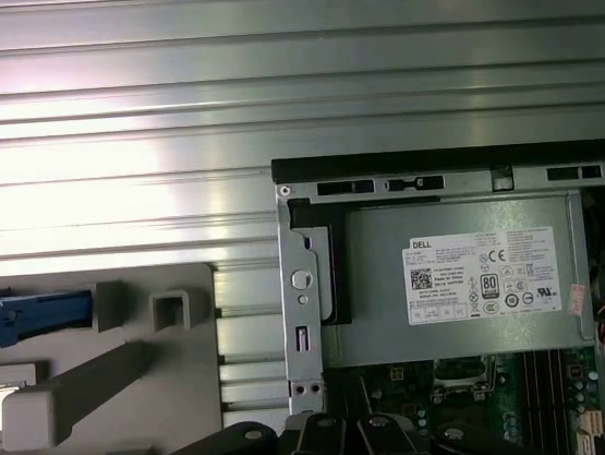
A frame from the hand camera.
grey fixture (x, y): (x=130, y=364)
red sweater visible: N
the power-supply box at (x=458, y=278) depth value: 21.1cm
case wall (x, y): (x=300, y=246)
